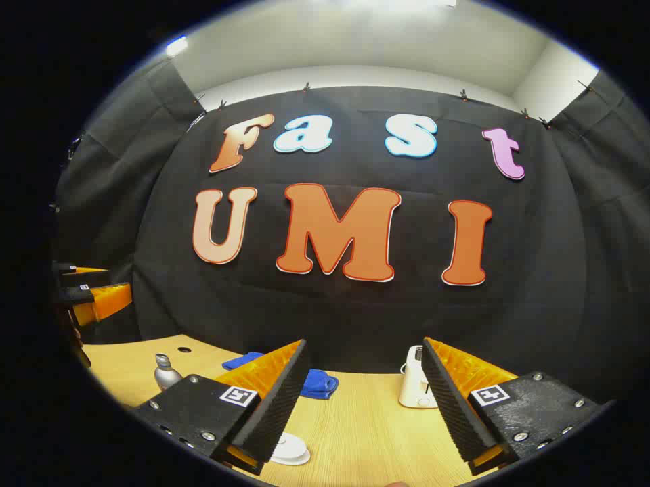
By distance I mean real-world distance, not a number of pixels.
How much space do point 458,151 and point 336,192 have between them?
0.476 metres

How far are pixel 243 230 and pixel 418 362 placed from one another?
0.691 m

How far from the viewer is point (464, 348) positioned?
0.525 metres

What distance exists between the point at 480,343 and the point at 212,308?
0.962 m

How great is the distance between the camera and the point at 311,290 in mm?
669

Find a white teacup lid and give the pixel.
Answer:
[288,450]

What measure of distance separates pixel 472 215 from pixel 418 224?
0.187 metres

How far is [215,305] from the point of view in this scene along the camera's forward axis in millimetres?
708

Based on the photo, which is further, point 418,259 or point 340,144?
point 340,144

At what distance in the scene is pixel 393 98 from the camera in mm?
723

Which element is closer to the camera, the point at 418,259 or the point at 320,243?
the point at 418,259

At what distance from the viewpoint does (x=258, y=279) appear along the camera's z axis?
700mm

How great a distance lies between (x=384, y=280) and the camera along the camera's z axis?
0.615m

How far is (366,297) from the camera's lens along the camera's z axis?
629 millimetres

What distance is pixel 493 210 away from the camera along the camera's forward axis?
1.764 feet

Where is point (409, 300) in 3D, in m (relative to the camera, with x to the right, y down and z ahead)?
(0.249, 0.197, 0.595)

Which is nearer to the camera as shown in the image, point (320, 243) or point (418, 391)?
point (418, 391)

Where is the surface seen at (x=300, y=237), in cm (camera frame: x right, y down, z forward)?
(-7.9, -2.1, 68.9)
